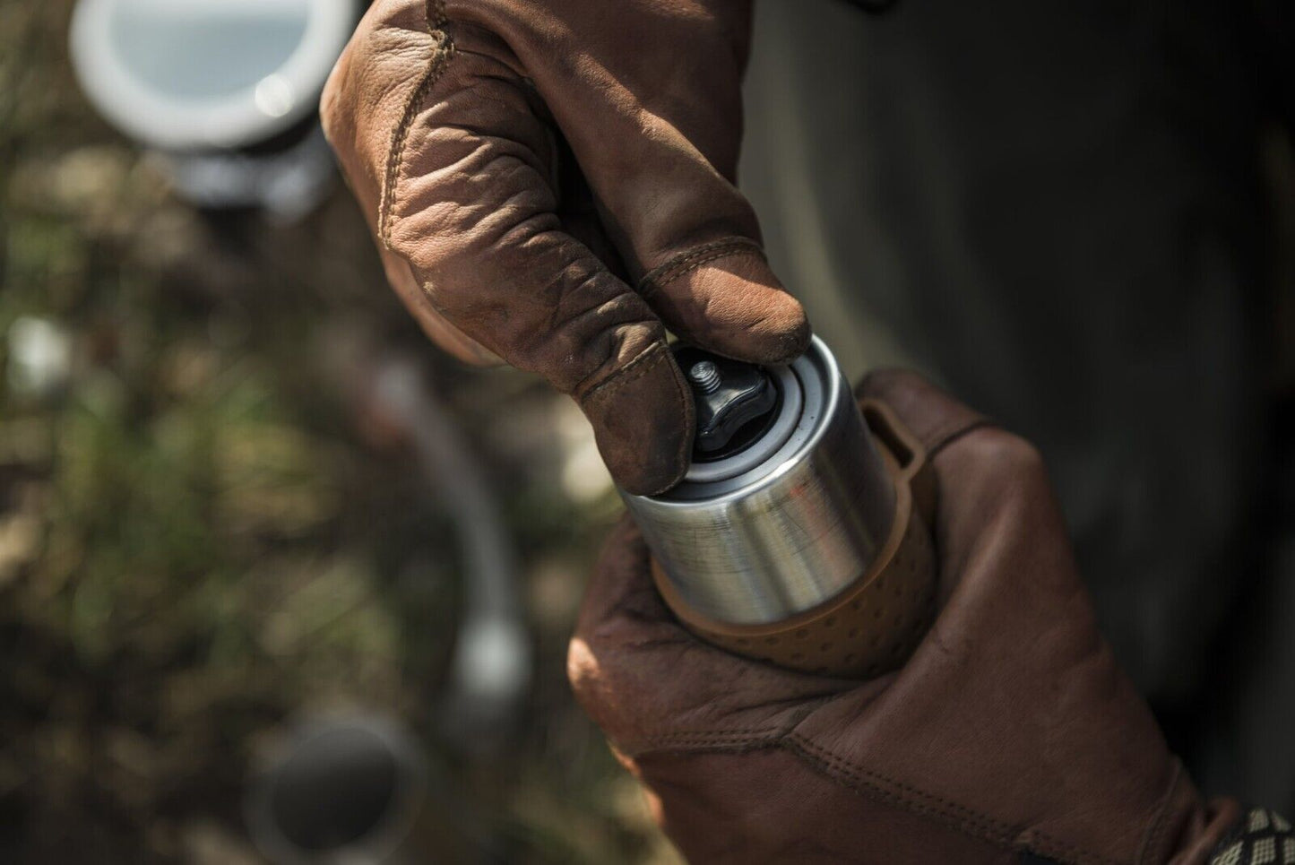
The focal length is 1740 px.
Q1. Please tell me the depth of the metal coffee grinder as seen from the camera.
A) 33.0 centimetres
B) 3.1 centimetres
C) 6.9 centimetres
D) 15.1 centimetres
A1. A

Q2. Which is closer to the camera if you compare the stainless steel canister and the surface at 1129,105?
A) the stainless steel canister
B) the surface at 1129,105
A2. A

Q3. How far away from the viewer does the perforated brown grip band sit?
A) 17.6 centimetres
B) 34.8 centimetres
C) 69.1 centimetres
D) 136.9 centimetres
A3. B

Q4. Which is nearer to the camera, would you say: the surface at 1238,15 or the surface at 847,624?
A) the surface at 847,624
B) the surface at 1238,15
A4. A

